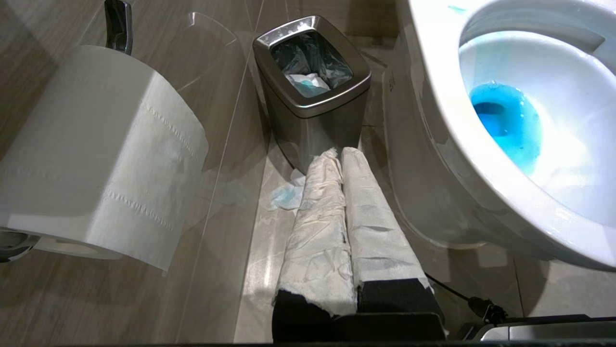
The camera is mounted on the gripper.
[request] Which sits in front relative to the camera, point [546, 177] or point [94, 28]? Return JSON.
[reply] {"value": "point [94, 28]"}
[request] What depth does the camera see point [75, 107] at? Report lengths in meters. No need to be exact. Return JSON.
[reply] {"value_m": 0.15}
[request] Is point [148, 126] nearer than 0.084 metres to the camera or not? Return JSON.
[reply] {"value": false}
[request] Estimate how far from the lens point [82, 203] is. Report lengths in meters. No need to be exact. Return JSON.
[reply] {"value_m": 0.13}
